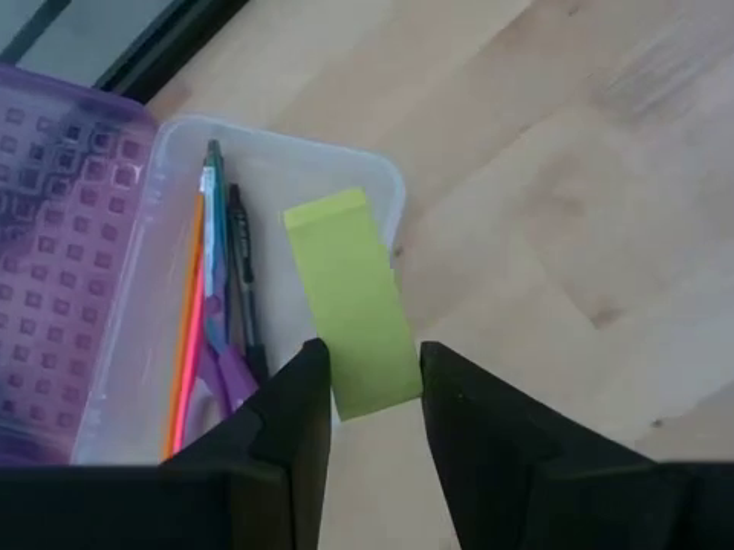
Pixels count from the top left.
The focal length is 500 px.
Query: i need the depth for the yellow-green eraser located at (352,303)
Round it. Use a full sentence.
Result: Relative to the camera, the yellow-green eraser located at (352,303) sits at a depth of 4 inches.
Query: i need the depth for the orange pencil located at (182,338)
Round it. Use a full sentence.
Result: Relative to the camera, the orange pencil located at (182,338) sits at a depth of 10 inches.
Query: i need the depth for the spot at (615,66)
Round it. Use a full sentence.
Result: Relative to the camera, the spot at (615,66) sits at a depth of 9 inches.
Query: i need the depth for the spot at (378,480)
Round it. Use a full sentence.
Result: Relative to the camera, the spot at (378,480) sits at a depth of 10 inches.
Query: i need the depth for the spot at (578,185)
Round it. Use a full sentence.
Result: Relative to the camera, the spot at (578,185) sits at a depth of 9 inches.
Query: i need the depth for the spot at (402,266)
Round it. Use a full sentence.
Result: Relative to the camera, the spot at (402,266) sits at a depth of 10 inches.
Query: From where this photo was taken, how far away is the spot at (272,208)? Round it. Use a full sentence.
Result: The scene depth at the spot at (272,208) is 10 inches.
